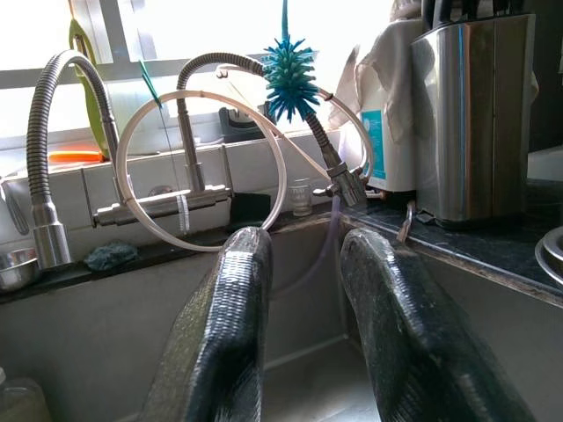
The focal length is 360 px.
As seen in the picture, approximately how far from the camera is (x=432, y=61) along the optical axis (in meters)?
0.407

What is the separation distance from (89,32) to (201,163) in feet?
0.737

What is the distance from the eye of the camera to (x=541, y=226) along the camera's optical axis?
396mm

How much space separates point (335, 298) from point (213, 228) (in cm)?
23.4

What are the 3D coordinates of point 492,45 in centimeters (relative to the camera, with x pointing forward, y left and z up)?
(38.0, -22.7, 18.2)

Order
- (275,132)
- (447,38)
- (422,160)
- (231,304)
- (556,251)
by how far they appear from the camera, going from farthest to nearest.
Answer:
(275,132)
(422,160)
(447,38)
(556,251)
(231,304)

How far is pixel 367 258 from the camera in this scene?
84 mm

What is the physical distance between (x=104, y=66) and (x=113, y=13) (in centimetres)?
7.1

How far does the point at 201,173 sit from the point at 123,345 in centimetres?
25.6

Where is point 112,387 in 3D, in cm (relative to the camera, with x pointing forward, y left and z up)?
(47.6, 23.3, -23.8)

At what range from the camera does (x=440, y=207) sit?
1.420 feet

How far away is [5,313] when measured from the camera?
0.416m

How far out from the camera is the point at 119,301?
463 millimetres

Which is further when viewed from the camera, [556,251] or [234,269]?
[556,251]

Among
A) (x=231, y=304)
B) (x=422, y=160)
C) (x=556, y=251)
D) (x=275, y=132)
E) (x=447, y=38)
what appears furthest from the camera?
(x=275, y=132)

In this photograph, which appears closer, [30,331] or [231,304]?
[231,304]

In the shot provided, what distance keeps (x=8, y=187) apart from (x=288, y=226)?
0.371 metres

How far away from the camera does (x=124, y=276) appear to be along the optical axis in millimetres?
461

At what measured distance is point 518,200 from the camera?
41.9 centimetres

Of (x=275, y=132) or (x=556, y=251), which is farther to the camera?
(x=275, y=132)

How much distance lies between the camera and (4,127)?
1.532ft

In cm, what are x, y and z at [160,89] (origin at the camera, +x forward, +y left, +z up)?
(49.9, 17.5, 17.5)

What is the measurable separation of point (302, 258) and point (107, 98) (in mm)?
350
